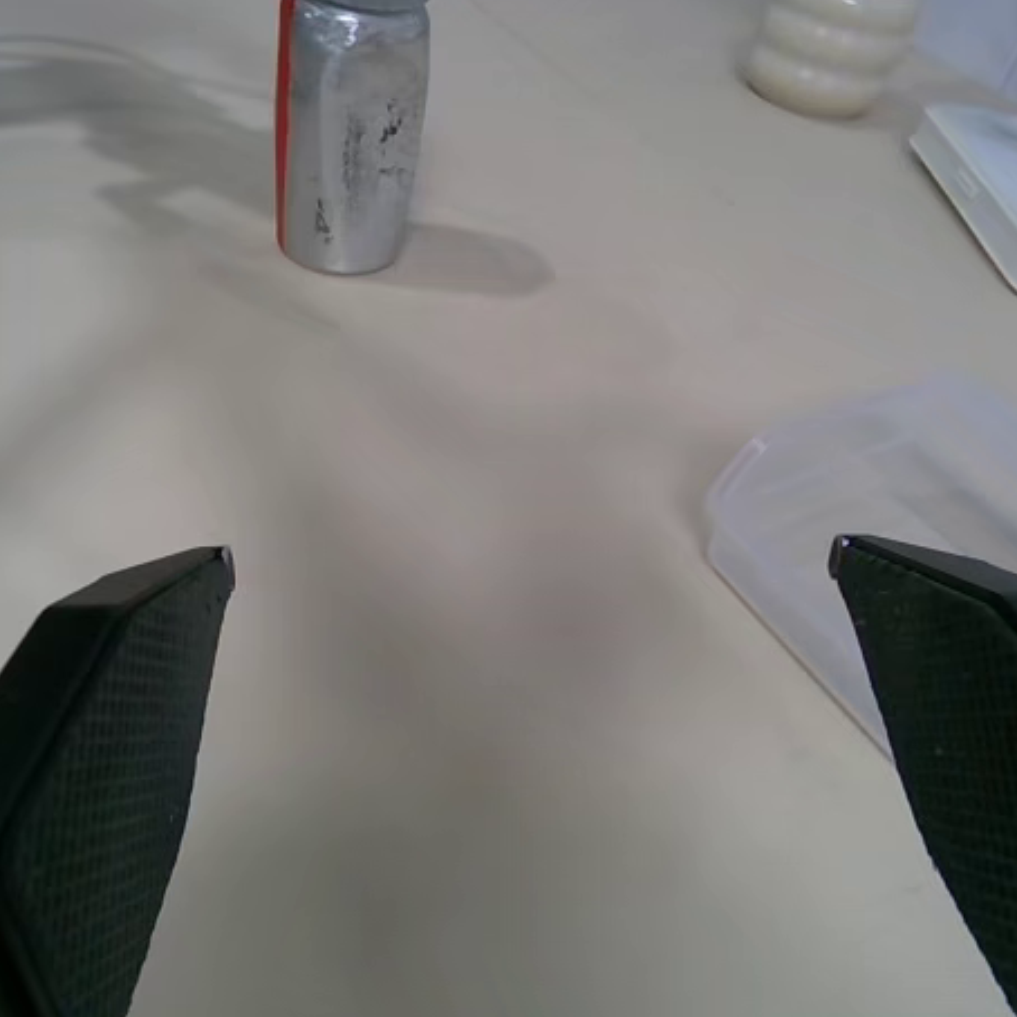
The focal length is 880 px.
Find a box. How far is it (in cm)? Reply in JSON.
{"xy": [935, 514], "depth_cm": 30.1}
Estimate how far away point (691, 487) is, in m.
0.292
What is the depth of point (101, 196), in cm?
37.1
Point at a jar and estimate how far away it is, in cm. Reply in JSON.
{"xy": [350, 135], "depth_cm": 31.3}
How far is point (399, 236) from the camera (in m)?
0.363
